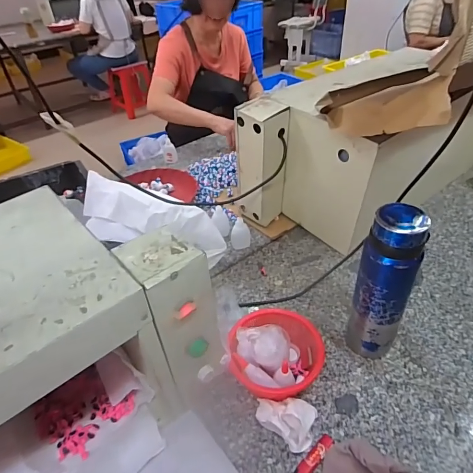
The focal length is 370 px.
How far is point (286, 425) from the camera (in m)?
0.506
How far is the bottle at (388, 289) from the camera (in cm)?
56.1
